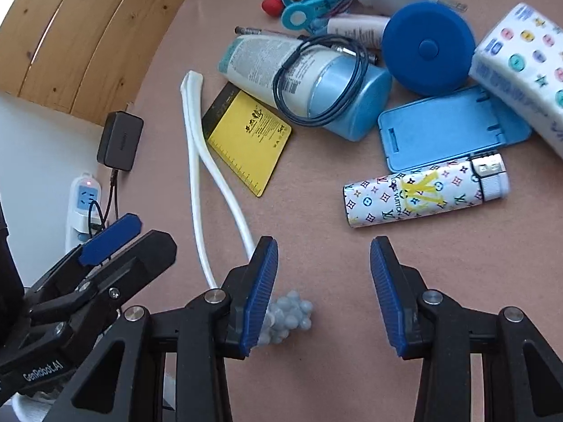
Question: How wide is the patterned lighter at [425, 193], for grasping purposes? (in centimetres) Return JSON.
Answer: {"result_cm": 2.3}

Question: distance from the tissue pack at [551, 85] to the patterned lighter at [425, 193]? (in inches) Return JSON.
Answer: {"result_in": 3.0}

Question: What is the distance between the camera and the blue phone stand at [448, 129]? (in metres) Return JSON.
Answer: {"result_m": 0.126}

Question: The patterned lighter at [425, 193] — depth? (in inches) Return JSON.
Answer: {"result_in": 4.8}

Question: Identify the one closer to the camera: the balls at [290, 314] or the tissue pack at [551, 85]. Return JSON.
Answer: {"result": "tissue pack"}

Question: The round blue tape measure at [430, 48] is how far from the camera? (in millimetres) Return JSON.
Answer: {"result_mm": 119}

